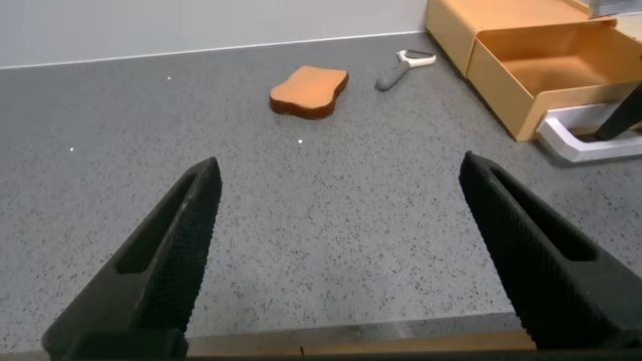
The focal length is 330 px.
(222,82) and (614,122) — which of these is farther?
(222,82)

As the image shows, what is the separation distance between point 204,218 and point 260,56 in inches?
22.62

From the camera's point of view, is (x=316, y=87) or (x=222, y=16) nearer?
(x=316, y=87)

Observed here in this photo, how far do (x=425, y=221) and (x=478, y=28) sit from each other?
31.7 centimetres

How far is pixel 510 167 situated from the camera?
363 mm

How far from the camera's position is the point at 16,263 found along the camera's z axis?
0.311 metres

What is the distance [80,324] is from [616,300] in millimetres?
106

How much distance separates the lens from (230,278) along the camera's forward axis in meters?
0.286

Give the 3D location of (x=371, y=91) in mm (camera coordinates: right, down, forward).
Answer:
(87, -134, 496)

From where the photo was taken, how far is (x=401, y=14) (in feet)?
2.051

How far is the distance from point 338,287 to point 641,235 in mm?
280

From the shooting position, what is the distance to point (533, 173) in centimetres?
35.4

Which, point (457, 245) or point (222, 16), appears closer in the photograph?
point (457, 245)

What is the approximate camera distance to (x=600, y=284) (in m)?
0.067

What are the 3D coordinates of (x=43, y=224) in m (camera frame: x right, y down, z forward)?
(-0.292, 0.048, 0.346)

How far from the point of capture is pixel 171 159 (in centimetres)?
41.0

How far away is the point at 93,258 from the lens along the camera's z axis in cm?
31.0
